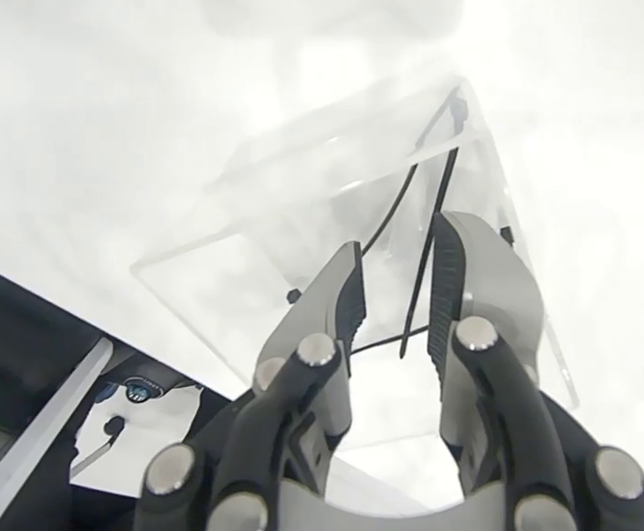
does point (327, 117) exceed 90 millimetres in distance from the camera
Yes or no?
Yes
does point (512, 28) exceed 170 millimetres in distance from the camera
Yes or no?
No
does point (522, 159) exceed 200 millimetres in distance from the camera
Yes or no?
No
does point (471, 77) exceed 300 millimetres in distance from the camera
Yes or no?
No
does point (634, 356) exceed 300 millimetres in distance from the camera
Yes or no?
No
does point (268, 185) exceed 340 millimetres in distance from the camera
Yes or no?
No
